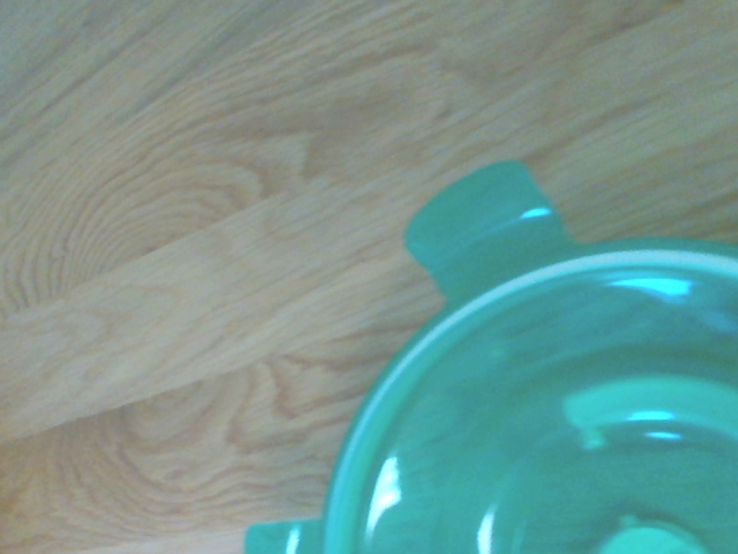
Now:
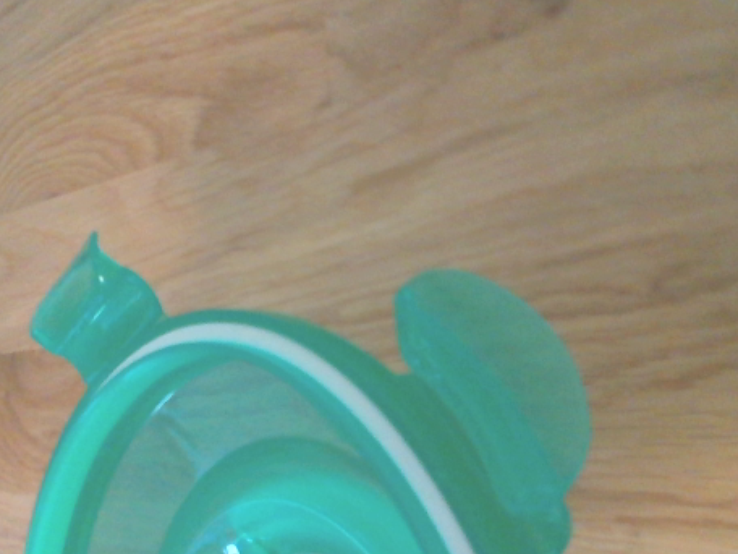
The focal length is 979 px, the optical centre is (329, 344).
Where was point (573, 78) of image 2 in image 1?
[704, 48]
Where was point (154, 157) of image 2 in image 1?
[260, 195]
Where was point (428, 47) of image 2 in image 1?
[548, 45]
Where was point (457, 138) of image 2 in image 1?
[591, 120]
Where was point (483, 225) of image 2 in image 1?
[631, 193]
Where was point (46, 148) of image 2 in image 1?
[136, 207]
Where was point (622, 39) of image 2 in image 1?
out of view
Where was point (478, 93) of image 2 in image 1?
[607, 76]
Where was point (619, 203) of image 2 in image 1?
out of view
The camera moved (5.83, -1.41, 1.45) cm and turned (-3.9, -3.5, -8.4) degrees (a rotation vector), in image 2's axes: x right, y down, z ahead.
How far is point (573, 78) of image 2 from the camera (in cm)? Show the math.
Match in image 1: (704, 48)
Lens distortion: small
Without the rotation = (704, 48) rotated by (3.9, 3.5, 8.4) degrees = (830, 31)
Shift in x = 830 − 573 = 257 px
Pixels from centre = 830 − 329 = 501 px
Depth = (focal length × move right − pixels from centre × move ahead) ÷ shift = (979 × 5.83 − 501 × 1.45) ÷ 257 = (5707.57 − 726.45) ÷ 257 = 4981.12 ÷ 257 = 19.4 cm
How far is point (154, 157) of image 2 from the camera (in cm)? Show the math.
Match in image 1: (260, 195)
Lens distortion: small
Without the rotation = (260, 195) rotated by (3.9, 3.5, 8.4) degrees = (347, 122)
Shift in x = 347 − 154 = 193 px
Pixels from centre = 347 − 329 = 18 px
Depth = (focal length × move right − pixels from centre × move ahead) ÷ shift = (979 × 5.83 − 18 × 1.45) ÷ 193 = (5707.57 − 26.1) ÷ 193 = 5681.47 ÷ 193 = 29.4 cm
